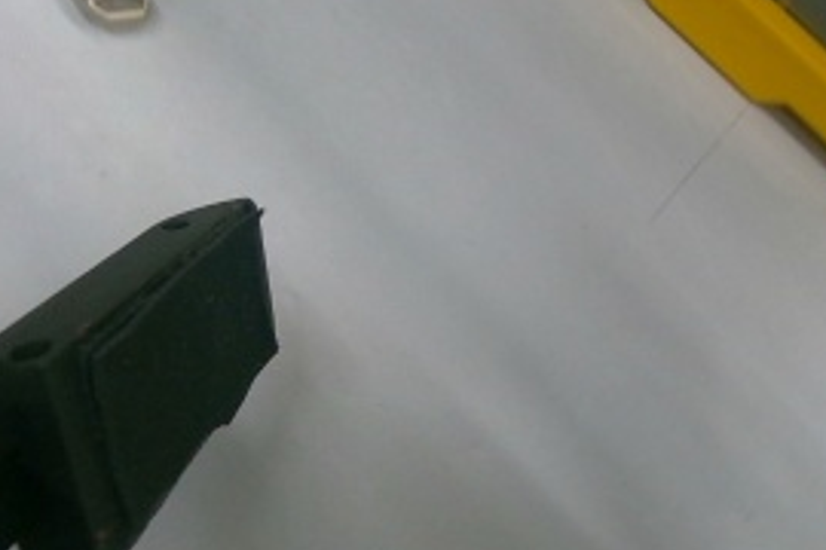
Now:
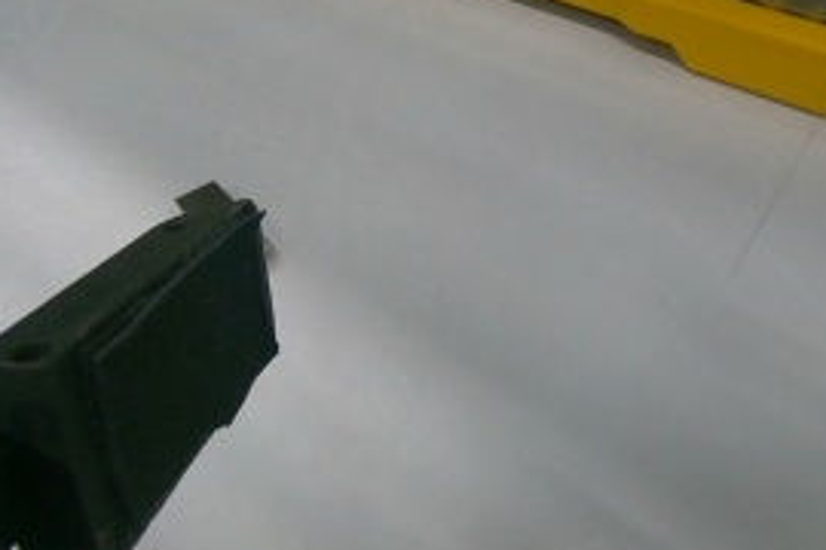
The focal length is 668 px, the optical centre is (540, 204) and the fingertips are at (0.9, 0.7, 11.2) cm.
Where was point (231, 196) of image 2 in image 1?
out of view
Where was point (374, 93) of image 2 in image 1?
out of view
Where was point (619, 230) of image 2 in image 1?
[555, 141]
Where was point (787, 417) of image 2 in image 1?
[672, 377]
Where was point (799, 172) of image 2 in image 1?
[724, 146]
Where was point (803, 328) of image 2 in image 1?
[701, 296]
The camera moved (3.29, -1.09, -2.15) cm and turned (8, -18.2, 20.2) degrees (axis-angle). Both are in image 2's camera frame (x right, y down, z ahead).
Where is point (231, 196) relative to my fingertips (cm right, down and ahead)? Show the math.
Match in image 1: out of view, so can't triangulate
Depth ≈ 19.4 cm
Right of the camera = (x - centre x) × depth / focal length = (231 - 540) × 19.4 / 668 = -9.0 cm
Down from the camera = (y - centre y) × depth / focal length = (196 - 204) × 19.4 / 668 = -0.2 cm
Offset = (right, down, depth) - fingertips = (-9.0, -0.2, 19.4) - (0.9, 0.7, 11.2) = (-9.9, -0.9, 8.2) cm
Is that point where the fingertips would close? no
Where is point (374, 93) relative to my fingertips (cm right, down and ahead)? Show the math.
Match in image 1: out of view, so can't triangulate
Depth ≈ 23.0 cm
Right of the camera = (x - centre x) × depth / focal length = (374 - 540) × 23.0 / 668 = -5.7 cm
Down from the camera = (y - centre y) × depth / focal length = (93 - 204) × 23.0 / 668 = -3.8 cm
Offset = (right, down, depth) - fingertips = (-5.7, -3.8, 23.0) - (0.9, 0.7, 11.2) = (-6.6, -4.5, 11.8) cm
Is that point where the fingertips would close? no
